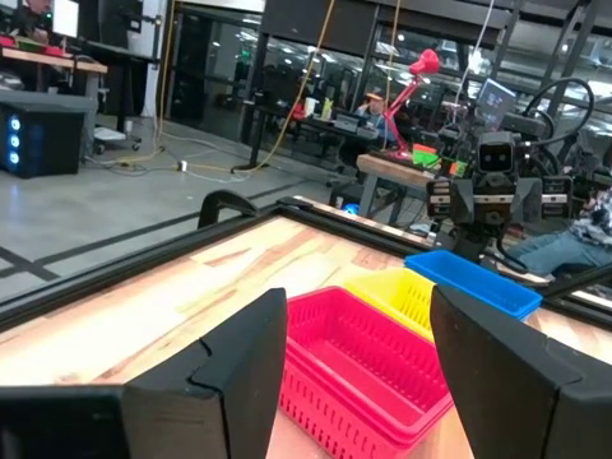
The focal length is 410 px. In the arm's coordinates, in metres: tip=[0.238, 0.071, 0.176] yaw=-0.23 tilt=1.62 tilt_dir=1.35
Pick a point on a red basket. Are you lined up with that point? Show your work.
Red basket: pixel (357, 343)
Spot straight below the gripper: below the image
Gap right in the image ~ 0.067 m
Gap up in the image ~ 0.251 m
Image right, in the arm's axes = (cos(yaw), sin(yaw)) = (cos(-0.23), sin(-0.23)) = (0.974, -0.228)
Image up, in the arm's axes = (-sin(yaw), cos(yaw)) = (0.228, 0.974)
Move = gap right * image right + gap up * image up = 0.067 * (0.974, -0.228) + 0.251 * (0.228, 0.974) = (0.122, 0.229) m
New position = tip + move = (0.238, 0.071) + (0.122, 0.229) = (0.360, 0.300) m
Distance to move = sqrt(0.122**2 + 0.229**2) = 0.259 m
Lined up (within 0.02 m)? 0.259 >= 0.02, so no
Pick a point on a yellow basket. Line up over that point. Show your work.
Yellow basket: pixel (394, 288)
Spot straight below the gripper: below the image
Gap right in the image ~ 0.111 m
Gap up in the image ~ 0.343 m
Image right, in the arm's axes = (cos(yaw), sin(yaw)) = (cos(-0.23), sin(-0.23)) = (0.974, -0.228)
Image up, in the arm's axes = (-sin(yaw), cos(yaw)) = (0.228, 0.974)
Move = gap right * image right + gap up * image up = 0.111 * (0.974, -0.228) + 0.343 * (0.228, 0.974) = (0.186, 0.309) m
New position = tip + move = (0.238, 0.071) + (0.186, 0.309) = (0.424, 0.380) m
Distance to move = sqrt(0.186**2 + 0.309**2) = 0.361 m
Lined up before the move (within 0.02 m)? 0.361 >= 0.02, so no
